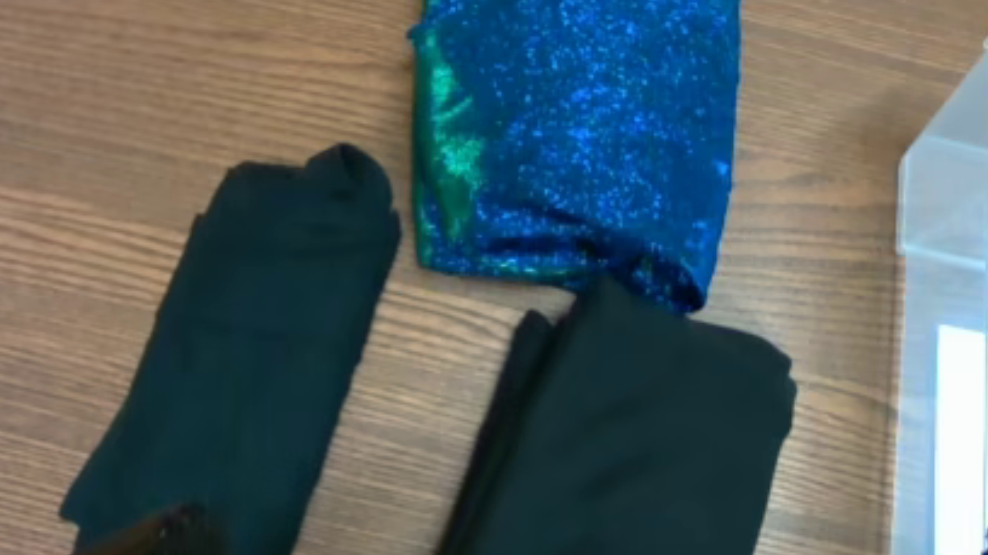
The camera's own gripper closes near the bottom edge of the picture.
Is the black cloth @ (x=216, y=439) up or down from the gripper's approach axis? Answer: Go down.
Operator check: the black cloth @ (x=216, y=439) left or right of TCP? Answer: Left for the black cloth @ (x=216, y=439).
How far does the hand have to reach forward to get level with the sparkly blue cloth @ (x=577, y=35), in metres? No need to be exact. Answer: 0.32 m or so.
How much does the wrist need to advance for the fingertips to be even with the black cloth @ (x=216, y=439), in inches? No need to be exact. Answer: It's 8 in.
